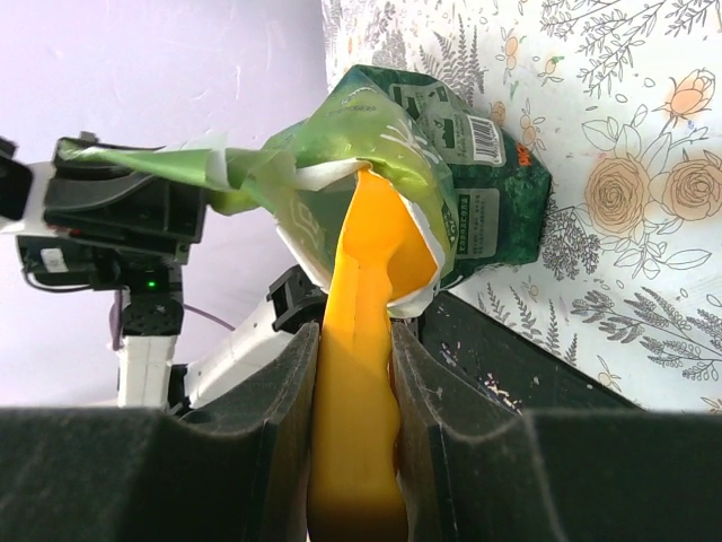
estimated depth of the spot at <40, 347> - 77.3 centimetres.
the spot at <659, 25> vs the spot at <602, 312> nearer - The spot at <659, 25>.
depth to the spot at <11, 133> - 69.0 centimetres.
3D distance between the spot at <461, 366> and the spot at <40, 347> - 75.1 centimetres.
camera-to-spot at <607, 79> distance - 22.2 centimetres.
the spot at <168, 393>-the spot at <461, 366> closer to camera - The spot at <461, 366>.
